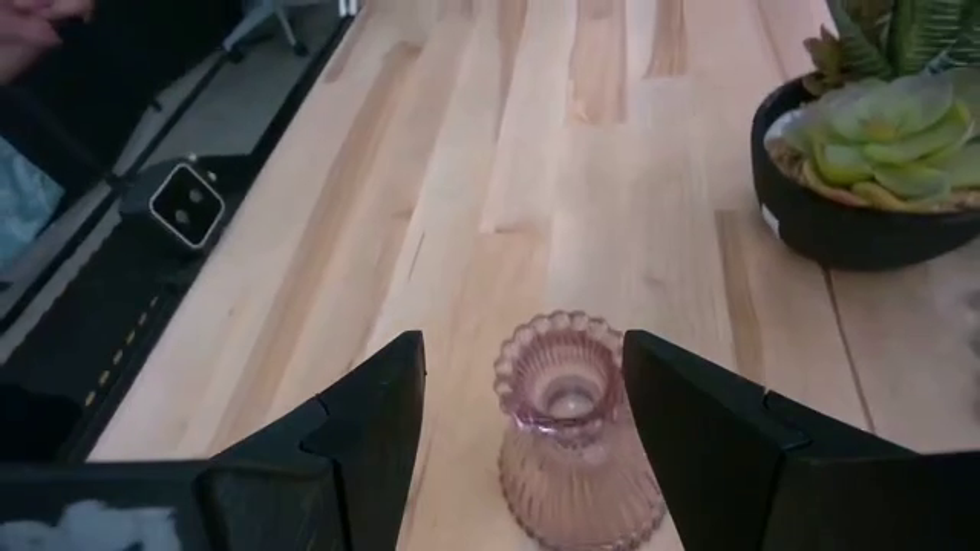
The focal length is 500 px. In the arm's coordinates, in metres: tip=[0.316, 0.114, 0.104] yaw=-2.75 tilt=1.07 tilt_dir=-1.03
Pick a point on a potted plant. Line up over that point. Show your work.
Potted plant: pixel (865, 129)
Spot straight below the gripper: (590, 498)
Offset right in the image: about 0.121 m
Offset up in the image: about 0.101 m
Image right, in the arm's axes = (cos(yaw), sin(yaw)) = (cos(-2.75), sin(-2.75)) = (-0.924, -0.382)
Image up, in the arm's axes = (-sin(yaw), cos(yaw)) = (0.382, -0.924)
Move = offset right * image right + offset up * image up = 0.121 * (-0.924, -0.382) + 0.101 * (0.382, -0.924) = (-0.073, -0.140) m
Target = tip + move = (0.316, 0.114) + (-0.073, -0.140) = (0.243, -0.026) m
Length of the move = sqrt((-0.073)^2 + (-0.140)^2) = 0.158 m
Lined up already (within 0.02 m)? 0.158 >= 0.02, so no
